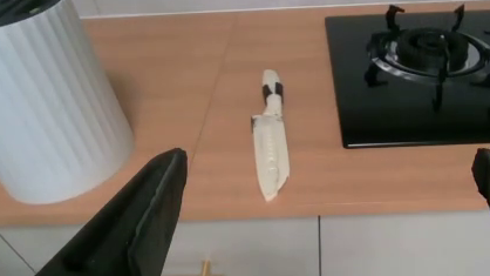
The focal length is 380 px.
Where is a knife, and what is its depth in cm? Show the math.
Position in the image: (267, 127)
Edge pixels: (254, 136), (284, 134)
Size in the image = sqrt((284 - 254)**2 + (136 - 134)**2) = 30 px
Actual size ~ 4.0 cm
Depth = focal length * actual size / size in the image = 380 * 4.0 / 30 = 50.7 cm
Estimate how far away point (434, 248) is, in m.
0.499
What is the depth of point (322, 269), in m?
0.543
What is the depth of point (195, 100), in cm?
58.4
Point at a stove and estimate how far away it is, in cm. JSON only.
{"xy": [458, 78], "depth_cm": 59.6}
